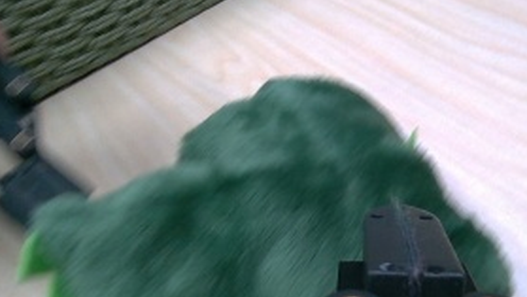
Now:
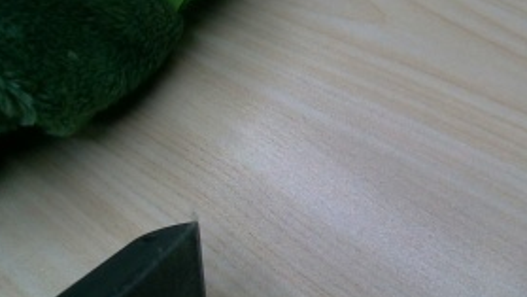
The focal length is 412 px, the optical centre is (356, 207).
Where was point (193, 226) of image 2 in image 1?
on the gripper
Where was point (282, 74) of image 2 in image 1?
out of view
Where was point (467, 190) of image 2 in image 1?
out of view
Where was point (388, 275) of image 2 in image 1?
out of view
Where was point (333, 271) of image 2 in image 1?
out of view
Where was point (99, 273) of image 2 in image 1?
on the gripper
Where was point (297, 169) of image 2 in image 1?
out of view
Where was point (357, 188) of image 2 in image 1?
out of view
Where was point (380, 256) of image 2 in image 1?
out of view
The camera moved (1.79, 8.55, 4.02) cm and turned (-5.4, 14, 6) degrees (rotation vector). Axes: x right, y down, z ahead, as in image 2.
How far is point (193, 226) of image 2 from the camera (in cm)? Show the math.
In image 1: it moves with the camera, so can't triangulate
Depth by eye ~ 7.8 cm
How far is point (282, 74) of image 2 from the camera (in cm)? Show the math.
In image 1: out of view, so can't triangulate
Depth by eye ~ 13.2 cm
